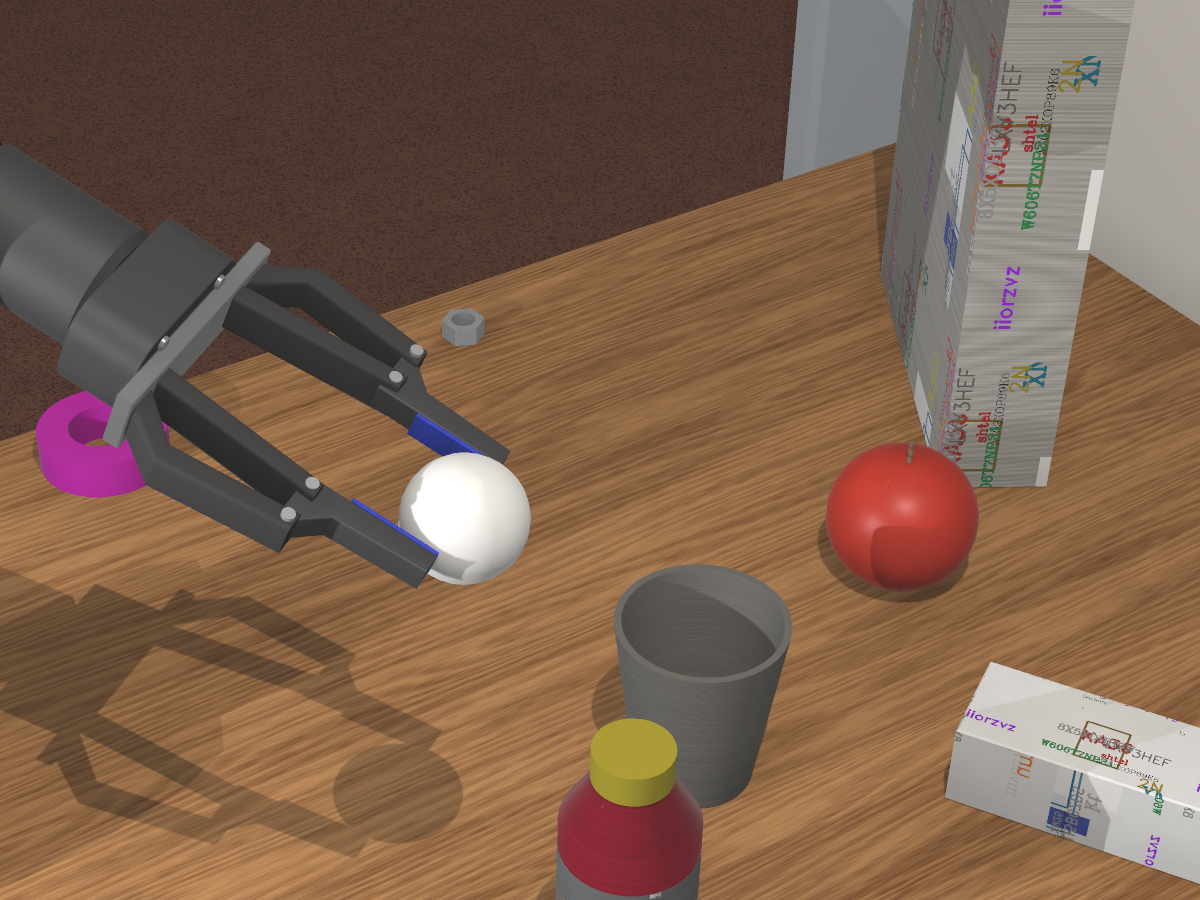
Checking: how far is the ball at column 467, row 516 from my camera right now? Use inches. Number only.
28.4
From this vantage point, how far off is the bottle at column 629, row 821? Use inches. Number only.
31.1
How far away from the viewer does the cup at column 707, row 643 sit? Use inches. Number only.
37.1
In terms of distance to the camera, which is greater: pixel column 697, row 508 or pixel column 257, row 312?
pixel column 697, row 508
How far is the nut at column 463, row 327 from me, looking through this camera? Use inches. Number only.
46.5
Pixel column 1118, row 780 is how far from the camera? Use inches. Number only.
35.1
Distance of pixel column 569, row 865 from the lens? Use inches. Number only.
31.8
